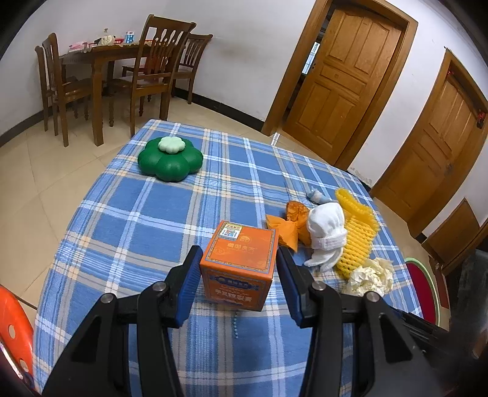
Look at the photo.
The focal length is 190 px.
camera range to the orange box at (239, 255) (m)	0.110
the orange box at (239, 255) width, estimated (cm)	4.3
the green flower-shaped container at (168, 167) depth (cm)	22.7
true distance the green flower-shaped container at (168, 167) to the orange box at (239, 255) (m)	0.168
